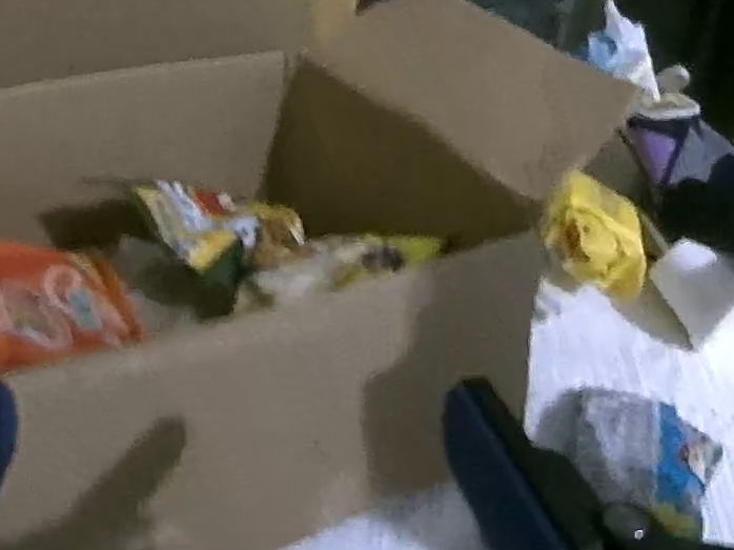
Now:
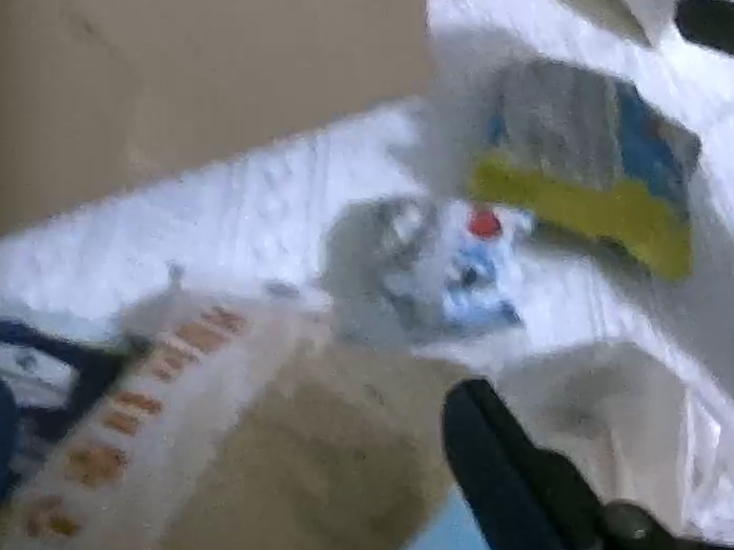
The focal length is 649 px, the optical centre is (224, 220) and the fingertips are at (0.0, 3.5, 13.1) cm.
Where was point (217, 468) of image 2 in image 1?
out of view
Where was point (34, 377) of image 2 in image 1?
out of view
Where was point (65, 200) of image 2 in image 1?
[271, 543]
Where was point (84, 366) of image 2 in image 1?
out of view
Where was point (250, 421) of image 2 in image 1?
out of view
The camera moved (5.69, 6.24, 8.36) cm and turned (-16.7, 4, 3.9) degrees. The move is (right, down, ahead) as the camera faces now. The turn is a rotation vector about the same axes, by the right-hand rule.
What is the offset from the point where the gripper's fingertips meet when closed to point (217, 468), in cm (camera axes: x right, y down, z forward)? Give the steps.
Same point in image 1: out of view, so can't triangulate
Depth by eye ≈ 12.1 cm
Right of the camera ≈ -0.1 cm
Down from the camera ≈ 4.9 cm
From the fingertips = (right, down, depth) − fingertips = (-0.1, 4.9, 12.1) − (0.0, 3.5, 13.1) = (-0.1, 1.4, -1.0) cm
Between the fingers? maybe
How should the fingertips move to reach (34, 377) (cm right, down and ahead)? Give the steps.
Same point in image 1: out of view, so can't triangulate
Depth by eye ≈ 16.5 cm
Right of the camera ≈ -5.1 cm
Down from the camera ≈ 4.2 cm
From the fingertips = (right, down, depth) − fingertips = (-5.1, 4.2, 16.5) − (0.0, 3.5, 13.1) = (-5.1, 0.7, 3.4) cm
Between the fingers? no
